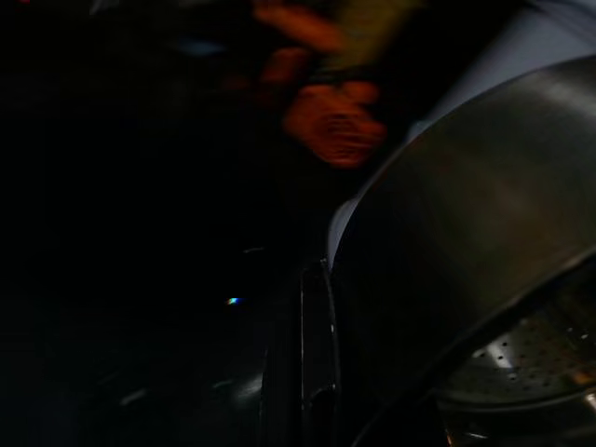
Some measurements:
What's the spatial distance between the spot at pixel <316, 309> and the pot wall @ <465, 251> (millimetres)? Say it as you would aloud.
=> Thirty millimetres
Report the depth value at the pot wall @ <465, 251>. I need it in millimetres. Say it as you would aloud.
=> Sixty-six millimetres
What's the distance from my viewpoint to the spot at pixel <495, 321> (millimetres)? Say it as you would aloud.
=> Fifty-eight millimetres
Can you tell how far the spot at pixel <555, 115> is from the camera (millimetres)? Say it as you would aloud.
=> Sixty-seven millimetres
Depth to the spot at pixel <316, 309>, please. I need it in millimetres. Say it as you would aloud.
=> Seventy-seven millimetres
